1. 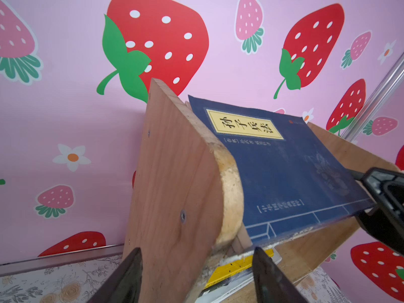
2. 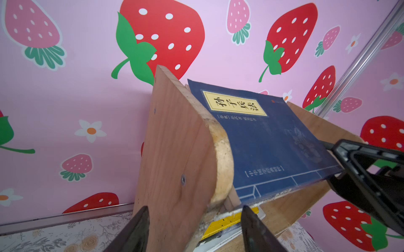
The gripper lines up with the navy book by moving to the right.
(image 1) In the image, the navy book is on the right.
